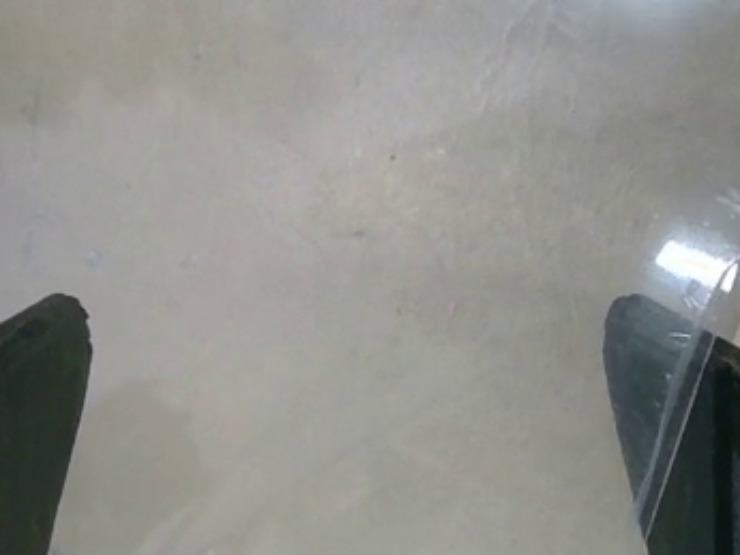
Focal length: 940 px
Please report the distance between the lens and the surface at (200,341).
25.6 cm
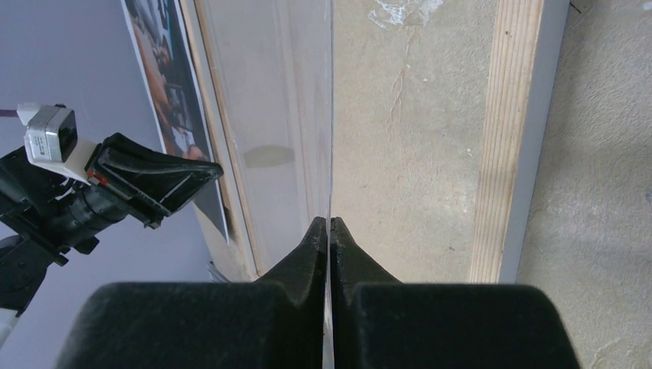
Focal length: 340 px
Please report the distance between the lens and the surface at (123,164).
34.6 cm
